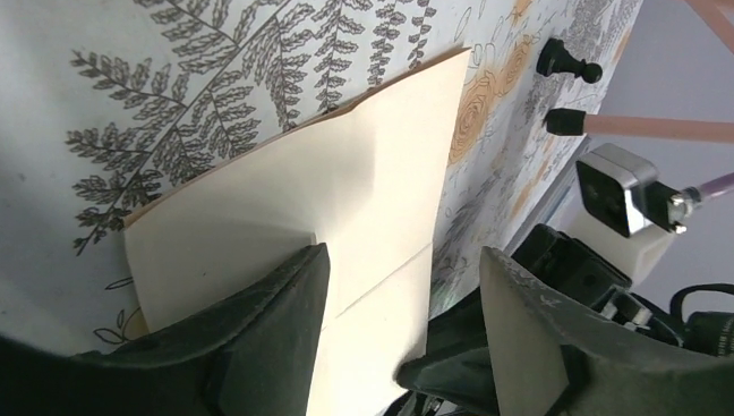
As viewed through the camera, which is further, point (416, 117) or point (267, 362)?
point (416, 117)

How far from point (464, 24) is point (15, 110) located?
0.14 meters

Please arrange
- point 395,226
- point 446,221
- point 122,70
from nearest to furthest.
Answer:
point 122,70
point 395,226
point 446,221

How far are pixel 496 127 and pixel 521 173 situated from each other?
0.12 meters

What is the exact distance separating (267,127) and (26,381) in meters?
0.08

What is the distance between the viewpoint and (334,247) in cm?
16.0

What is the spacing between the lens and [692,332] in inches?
10.65

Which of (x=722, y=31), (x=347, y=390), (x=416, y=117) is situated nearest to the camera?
(x=416, y=117)

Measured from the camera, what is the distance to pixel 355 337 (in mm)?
210

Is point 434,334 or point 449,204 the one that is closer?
point 449,204

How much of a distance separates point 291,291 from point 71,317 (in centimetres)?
4.0

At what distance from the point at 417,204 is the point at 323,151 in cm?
7.8

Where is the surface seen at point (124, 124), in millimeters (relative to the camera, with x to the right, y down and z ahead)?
(-39, -14, 81)

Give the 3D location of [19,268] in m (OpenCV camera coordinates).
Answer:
(-0.053, 0.009, 0.079)

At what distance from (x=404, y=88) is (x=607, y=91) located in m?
0.53

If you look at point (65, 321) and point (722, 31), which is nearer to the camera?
point (65, 321)

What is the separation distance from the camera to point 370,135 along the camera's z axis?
0.14 meters

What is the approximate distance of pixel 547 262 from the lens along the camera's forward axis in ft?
0.91

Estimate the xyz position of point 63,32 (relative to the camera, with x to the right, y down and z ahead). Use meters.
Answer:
(-0.040, -0.023, 0.067)

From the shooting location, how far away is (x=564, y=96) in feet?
1.17

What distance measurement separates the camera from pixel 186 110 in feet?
0.29

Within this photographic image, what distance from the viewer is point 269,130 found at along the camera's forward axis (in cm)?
11.0

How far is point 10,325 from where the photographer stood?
8.3cm
